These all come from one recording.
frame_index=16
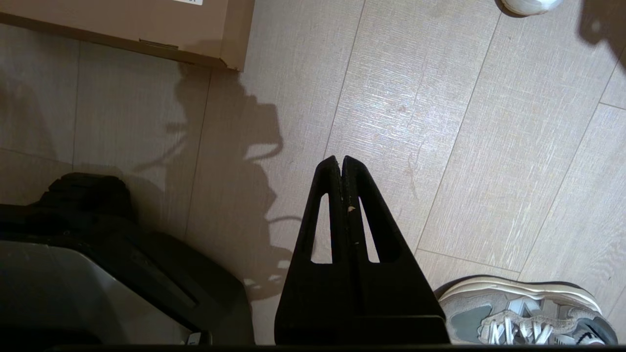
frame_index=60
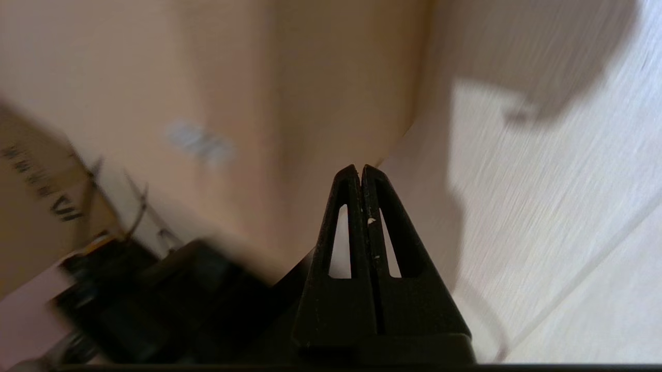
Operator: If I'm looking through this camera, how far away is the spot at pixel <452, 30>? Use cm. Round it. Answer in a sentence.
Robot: In camera coordinates, the spot at pixel <452, 30> has a depth of 22 cm.
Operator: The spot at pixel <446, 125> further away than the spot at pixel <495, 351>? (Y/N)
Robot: N
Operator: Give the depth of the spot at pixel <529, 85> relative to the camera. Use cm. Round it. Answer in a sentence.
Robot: Along the camera's viewing axis, the spot at pixel <529, 85> is 22 cm out.
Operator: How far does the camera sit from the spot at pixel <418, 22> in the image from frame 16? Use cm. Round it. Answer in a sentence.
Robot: The spot at pixel <418, 22> in the image from frame 16 has a depth from the camera of 48 cm.
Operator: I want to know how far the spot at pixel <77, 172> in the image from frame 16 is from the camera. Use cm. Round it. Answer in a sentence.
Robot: Measured from the camera, the spot at pixel <77, 172> in the image from frame 16 is 51 cm away.
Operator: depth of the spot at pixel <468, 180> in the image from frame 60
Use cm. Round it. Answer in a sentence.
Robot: From the lens, the spot at pixel <468, 180> in the image from frame 60 is about 29 cm away.
